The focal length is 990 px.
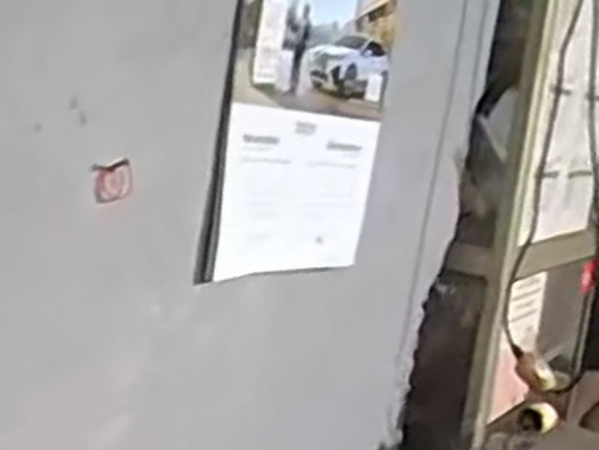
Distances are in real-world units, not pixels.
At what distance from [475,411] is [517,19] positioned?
2.173ft

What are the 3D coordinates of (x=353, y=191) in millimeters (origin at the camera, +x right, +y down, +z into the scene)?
(67, -42, 1245)

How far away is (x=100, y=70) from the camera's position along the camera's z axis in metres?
0.842

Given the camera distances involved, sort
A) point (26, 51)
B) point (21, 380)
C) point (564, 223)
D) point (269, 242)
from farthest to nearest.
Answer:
point (564, 223) → point (269, 242) → point (21, 380) → point (26, 51)

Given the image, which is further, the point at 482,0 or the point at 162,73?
the point at 482,0

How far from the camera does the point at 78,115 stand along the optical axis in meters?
0.836

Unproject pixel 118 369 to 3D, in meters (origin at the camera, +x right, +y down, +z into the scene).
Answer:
(-0.174, 0.139, 0.950)

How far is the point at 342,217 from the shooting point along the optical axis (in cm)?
124.0

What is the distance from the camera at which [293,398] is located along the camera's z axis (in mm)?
1442

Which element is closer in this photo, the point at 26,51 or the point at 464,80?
the point at 26,51

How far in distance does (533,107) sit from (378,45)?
0.440 meters

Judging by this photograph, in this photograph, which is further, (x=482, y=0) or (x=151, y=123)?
(x=482, y=0)

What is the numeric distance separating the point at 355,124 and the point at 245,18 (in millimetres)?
242

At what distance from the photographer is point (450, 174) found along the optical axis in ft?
5.206

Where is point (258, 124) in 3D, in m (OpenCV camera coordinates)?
(-0.043, -0.105, 1.045)

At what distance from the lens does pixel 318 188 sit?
47.22 inches

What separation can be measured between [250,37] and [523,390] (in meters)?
0.905

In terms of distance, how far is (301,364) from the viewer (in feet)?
4.756

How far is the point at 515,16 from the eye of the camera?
1.619 m

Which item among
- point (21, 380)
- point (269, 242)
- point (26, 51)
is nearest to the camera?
point (26, 51)

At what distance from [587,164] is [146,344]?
1.030 metres

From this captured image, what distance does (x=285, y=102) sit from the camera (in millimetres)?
1077

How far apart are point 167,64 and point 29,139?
168 mm
